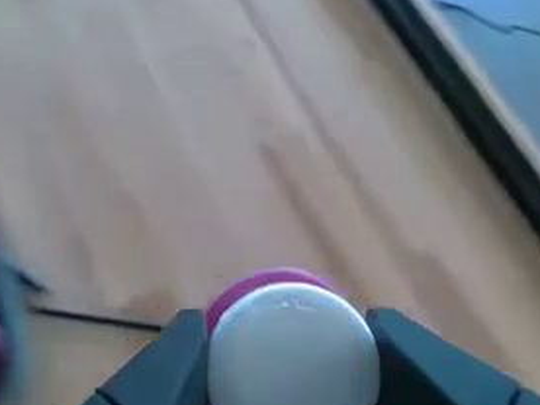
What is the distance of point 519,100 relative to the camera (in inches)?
60.93

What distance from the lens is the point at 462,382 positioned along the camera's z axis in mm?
77

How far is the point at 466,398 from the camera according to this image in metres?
0.073

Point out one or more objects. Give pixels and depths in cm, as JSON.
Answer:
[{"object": "magenta plastic squeeze bottle", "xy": [280, 359], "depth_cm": 9.5}]

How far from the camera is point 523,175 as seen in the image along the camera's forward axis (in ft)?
1.448

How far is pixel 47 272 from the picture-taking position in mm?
398

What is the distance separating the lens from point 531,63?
1.599 meters

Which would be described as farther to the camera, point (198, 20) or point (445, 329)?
point (198, 20)

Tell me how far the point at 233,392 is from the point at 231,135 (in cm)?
36.6

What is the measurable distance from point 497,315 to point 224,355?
0.353m

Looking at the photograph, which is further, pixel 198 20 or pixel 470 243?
pixel 198 20

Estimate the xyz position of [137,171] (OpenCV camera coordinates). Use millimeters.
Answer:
(-91, -21, 433)

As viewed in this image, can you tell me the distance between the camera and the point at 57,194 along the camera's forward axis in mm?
421

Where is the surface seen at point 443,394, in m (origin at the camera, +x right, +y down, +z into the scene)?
(0.020, 0.022, 0.074)

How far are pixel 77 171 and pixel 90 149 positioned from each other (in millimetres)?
19

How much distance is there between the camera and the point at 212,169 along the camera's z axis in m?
0.438

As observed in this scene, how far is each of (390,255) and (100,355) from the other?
196 millimetres

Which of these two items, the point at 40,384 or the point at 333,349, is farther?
the point at 40,384
